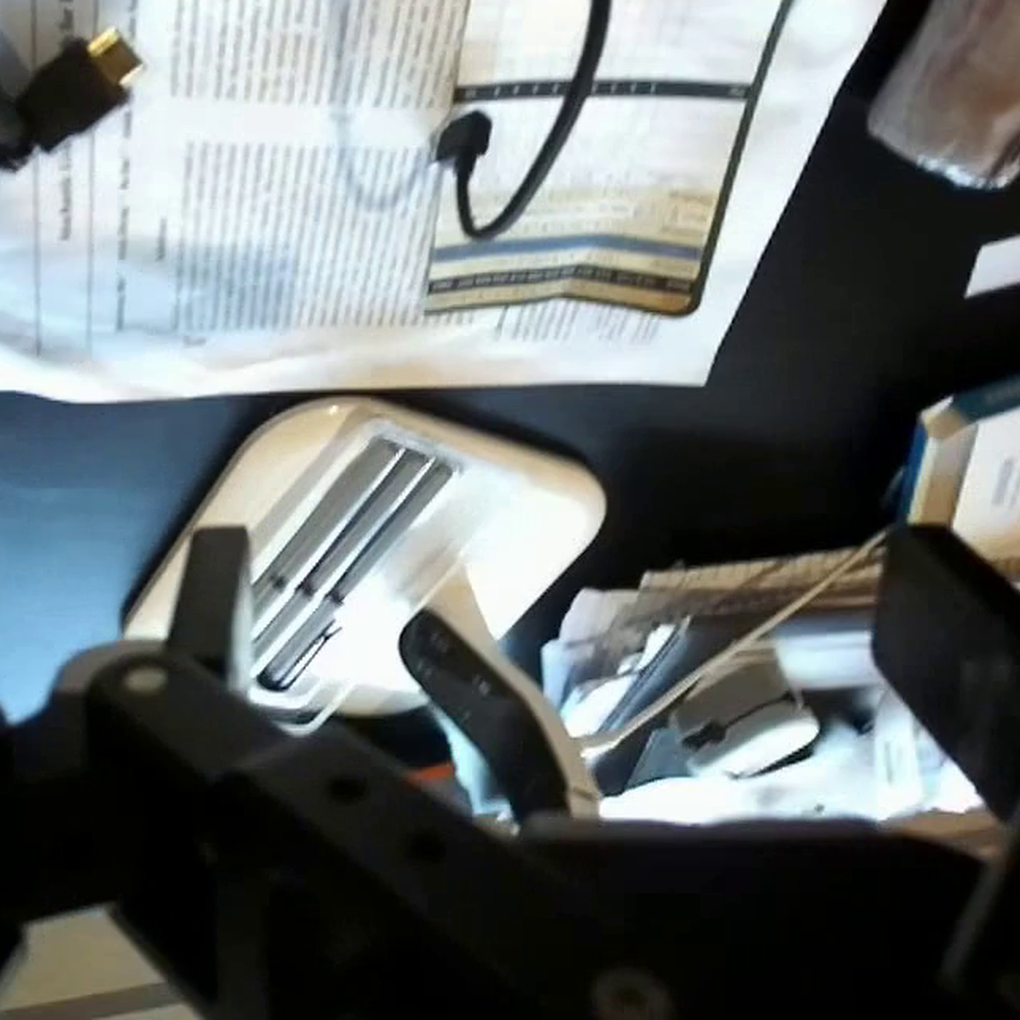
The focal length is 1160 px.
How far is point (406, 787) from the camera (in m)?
0.09
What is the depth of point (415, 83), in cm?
34.4
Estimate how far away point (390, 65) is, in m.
0.34
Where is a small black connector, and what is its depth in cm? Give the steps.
Location: (73, 91)
Opposite edges: (25, 122), (130, 49)
Size in pixels = sqrt((130 - 25)^2 + (122 - 49)^2) = 128 px
Physical size ≈ 3.5 cm
Distance = focal length * physical size / size in pixels = 1160 * 3.5 / 128 = 31.7 cm
